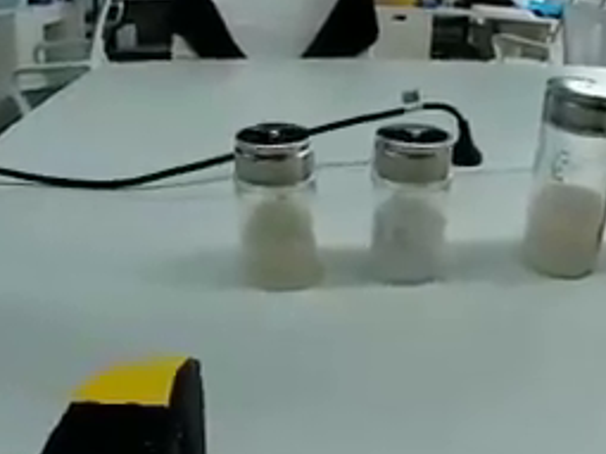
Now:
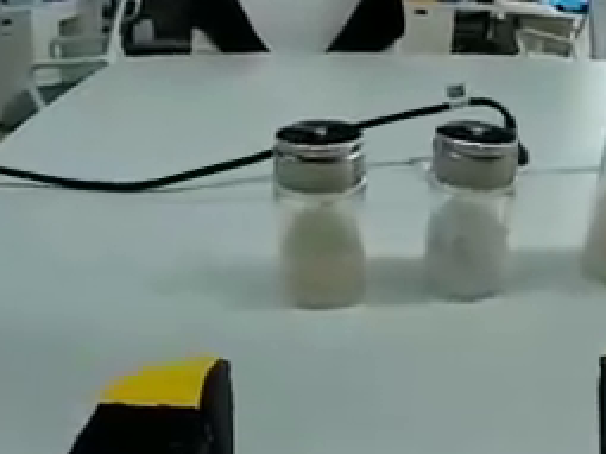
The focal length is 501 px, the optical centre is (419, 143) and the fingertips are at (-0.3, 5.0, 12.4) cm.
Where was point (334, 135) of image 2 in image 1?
[285, 136]
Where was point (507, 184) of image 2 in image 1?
[441, 180]
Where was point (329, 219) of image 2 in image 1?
[284, 212]
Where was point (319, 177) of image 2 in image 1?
[273, 173]
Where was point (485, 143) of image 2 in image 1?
[420, 143]
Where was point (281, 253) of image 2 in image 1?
[242, 241]
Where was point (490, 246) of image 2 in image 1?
[428, 236]
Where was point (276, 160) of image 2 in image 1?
[237, 159]
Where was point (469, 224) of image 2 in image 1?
[410, 217]
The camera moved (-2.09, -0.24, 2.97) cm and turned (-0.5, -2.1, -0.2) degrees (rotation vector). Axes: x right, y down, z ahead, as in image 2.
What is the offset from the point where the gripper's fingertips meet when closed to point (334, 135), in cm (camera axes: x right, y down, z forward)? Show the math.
In image 1: (285, 136)
Lens distortion: too large to triangulate
Estimated depth ≈ 23.5 cm
Right of the camera = (x - centre x) * depth / focal length = (334 - 419) * 23.5 / 501 = -4.0 cm
Down from the camera = (y - centre y) * depth / focal length = (135 - 143) * 23.5 / 501 = -0.4 cm
Offset = (right, down, depth) - fingertips = (-4.0, -0.4, 23.5) - (-0.3, 5.0, 12.4) = (-3.7, -5.4, 11.1) cm
Would the fingertips close on that exact spot? no
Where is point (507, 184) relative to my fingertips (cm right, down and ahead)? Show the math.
In image 1: (441, 180)
Lens distortion: small
Corrected for the turn = (441, 180) rotated by (0.5, 2.1, 0.2) degrees = (459, 176)
Disparity in x = 459 - 507 = -48 px
Pixels from centre = 459 - 419 = 40 px
Depth = (focal length * move right - pixels from centre * move ahead) / disparity = (501 * (-2.09) - 40 * 2.97) / (-48) = (-1047.09 - 118.8) / (-48) = -1165.89 / (-48) = 24.3 cm
Right of the camera = (x - centre x) * depth / focal length = (507 - 419) * 24.3 / 501 = 4.3 cm
Down from the camera = (y - centre y) * depth / focal length = (184 - 143) * 24.3 / 501 = 2.0 cm
Offset = (right, down, depth) - fingertips = (4.3, 2.0, 24.3) - (-0.3, 5.0, 12.4) = (4.6, -3.0, 11.9) cm
Would the fingertips close on that exact spot? no
